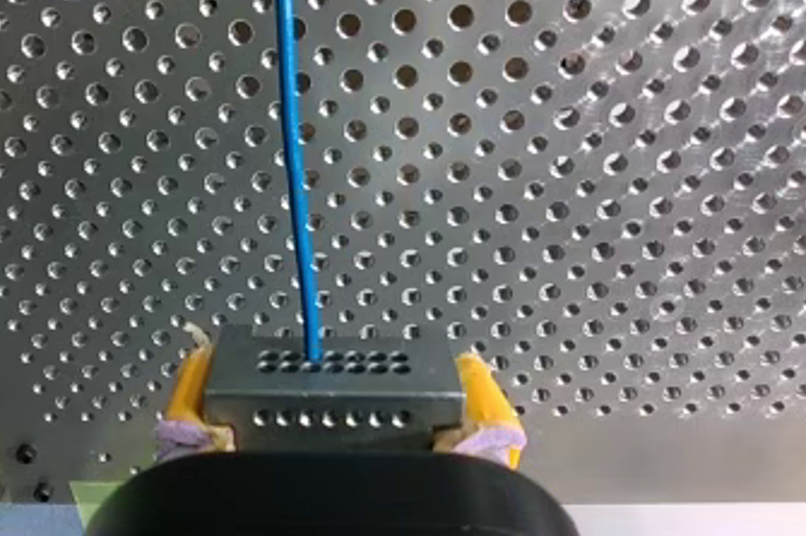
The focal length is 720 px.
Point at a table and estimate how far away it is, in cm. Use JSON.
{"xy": [595, 198], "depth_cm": 29.3}
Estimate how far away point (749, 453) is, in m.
0.361
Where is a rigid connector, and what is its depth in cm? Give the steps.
Position in the image: (333, 376)
Opposite edges: (208, 386), (458, 386)
Apparent span = 458 - 208 = 250 px
Physical span: about 4.0 cm
Distance = focal length * physical span / apparent span = 720 * 4.0 / 250 = 11.5 cm
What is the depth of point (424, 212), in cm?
30.2
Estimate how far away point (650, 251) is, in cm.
30.7
